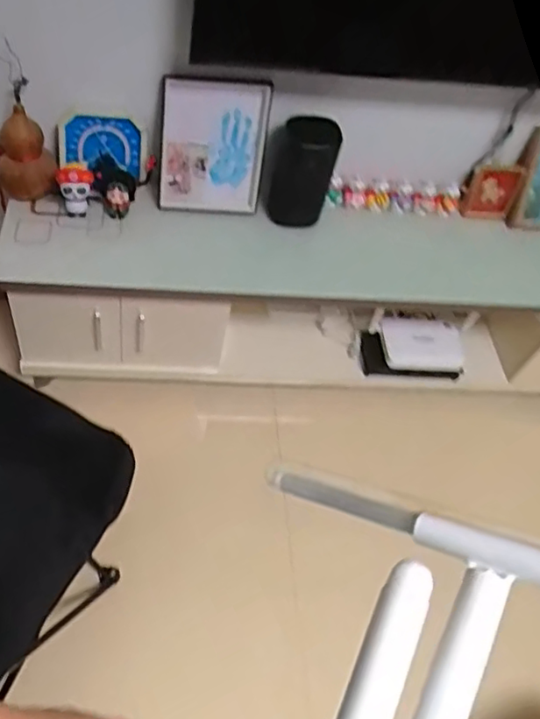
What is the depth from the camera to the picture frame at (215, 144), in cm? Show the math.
Edge pixels: (215, 76), (215, 213)
Actual size across the view ≈ 29.7 cm
Size in pixels = 213 − 76 = 137 px
Focal length ≈ 610 px
Depth = focal length × actual size / size in pixels = 610 × 29.7 / 137 = 132.2 cm
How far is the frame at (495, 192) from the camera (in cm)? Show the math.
Edge pixels: (463, 192), (518, 192)
Actual size across the view ≈ 12.7 cm
Size in pixels = 518 − 463 = 55 px
Depth = focal length × actual size / size in pixels = 610 × 12.7 / 55 = 140.9 cm
